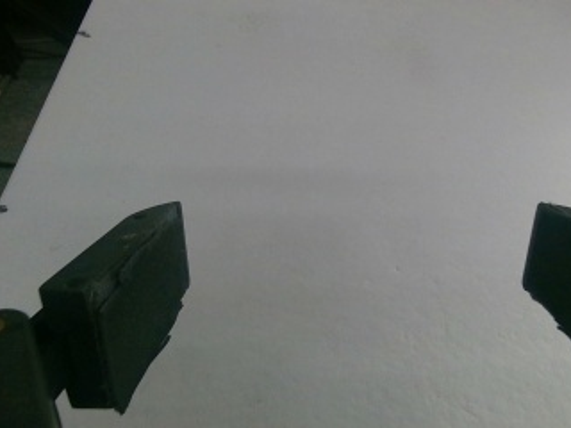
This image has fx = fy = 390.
Input: Please report the distance between the lens and the surface at <473, 348>. Use millimetres. Format: JSON
Output: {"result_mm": 135}
Input: Please report the distance between the lens and the surface at <148, 138>. Use millimetres. Format: JSON
Output: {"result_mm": 188}
Input: Please report the distance between the lens and the surface at <84, 27>. Use millimetres. Format: JSON
Output: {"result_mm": 240}
Input: Please report the distance between the lens and the surface at <266, 138>. Use millimetres. Format: JSON
Output: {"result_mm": 194}
Input: Please report the distance between the lens and the surface at <6, 52>. Use millimetres. Format: JSON
Output: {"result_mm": 1157}
Input: Please report the distance between the lens and the surface at <97, 116>. Use millimetres. Format: JSON
Output: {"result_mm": 195}
Input: Depth estimate for the surface at <434, 314>, please. Use millimetres. Format: JSON
Output: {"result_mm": 142}
